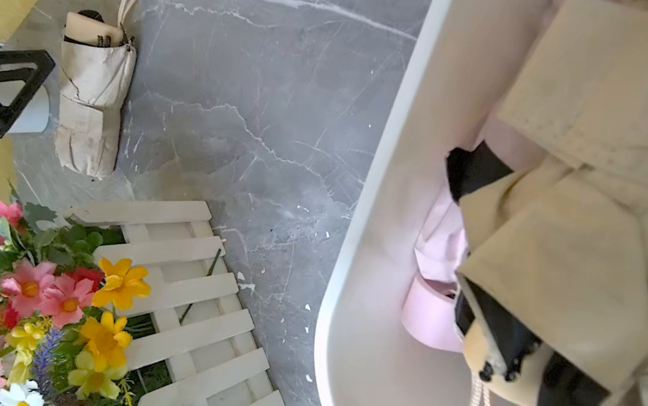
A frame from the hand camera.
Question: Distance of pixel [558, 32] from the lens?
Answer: about 4.0 inches

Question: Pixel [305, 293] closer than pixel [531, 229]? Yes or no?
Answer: no

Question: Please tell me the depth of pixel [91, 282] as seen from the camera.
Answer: about 10.0 inches

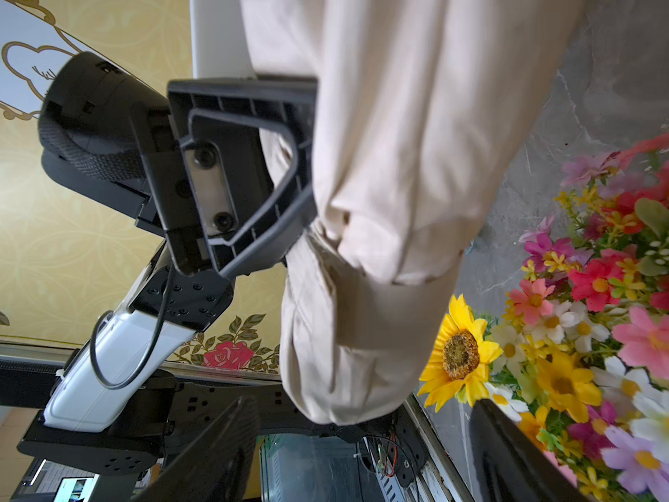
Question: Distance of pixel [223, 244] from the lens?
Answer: about 4.3 inches

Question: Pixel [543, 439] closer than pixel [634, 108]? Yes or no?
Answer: yes

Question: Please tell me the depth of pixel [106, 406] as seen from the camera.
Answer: about 11.7 inches

